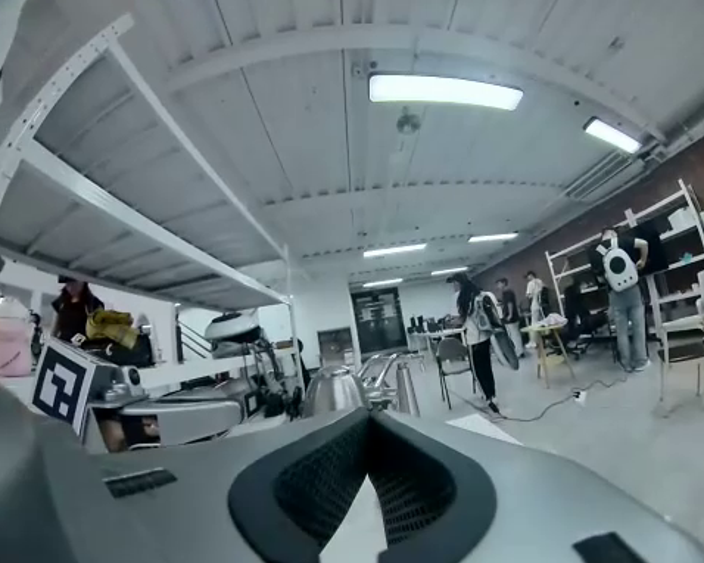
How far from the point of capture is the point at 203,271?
0.956 metres

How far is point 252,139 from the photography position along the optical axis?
5.895ft

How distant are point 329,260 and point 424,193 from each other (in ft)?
7.693

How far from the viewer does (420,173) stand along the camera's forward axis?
2.613 m

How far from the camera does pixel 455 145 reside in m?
2.136

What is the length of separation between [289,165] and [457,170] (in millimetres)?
2090

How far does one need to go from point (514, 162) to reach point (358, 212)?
7.830 feet

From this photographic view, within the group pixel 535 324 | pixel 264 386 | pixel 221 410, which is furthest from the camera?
pixel 535 324

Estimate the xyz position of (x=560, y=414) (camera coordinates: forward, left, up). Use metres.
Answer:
(1.228, -1.771, -1.138)

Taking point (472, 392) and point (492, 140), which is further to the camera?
point (472, 392)

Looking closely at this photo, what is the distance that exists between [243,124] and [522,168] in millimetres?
3503

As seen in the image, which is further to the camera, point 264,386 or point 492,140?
point 492,140

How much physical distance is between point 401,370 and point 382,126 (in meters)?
2.247

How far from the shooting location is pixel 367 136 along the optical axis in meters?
1.979

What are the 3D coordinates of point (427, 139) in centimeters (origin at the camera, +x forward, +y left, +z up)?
(205.5, -77.5, 152.4)

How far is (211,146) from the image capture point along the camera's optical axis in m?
1.738

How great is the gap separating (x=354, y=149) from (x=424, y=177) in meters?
1.093

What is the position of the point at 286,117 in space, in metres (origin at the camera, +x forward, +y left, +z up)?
(1.646, 0.579, 1.402)

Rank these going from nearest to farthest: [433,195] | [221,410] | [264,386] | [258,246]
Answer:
[221,410] → [264,386] → [258,246] → [433,195]

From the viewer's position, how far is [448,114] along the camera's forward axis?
1.731 m

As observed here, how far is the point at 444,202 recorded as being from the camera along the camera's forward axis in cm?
330.1

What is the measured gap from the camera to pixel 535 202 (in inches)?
132.19

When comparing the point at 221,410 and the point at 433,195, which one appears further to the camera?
the point at 433,195
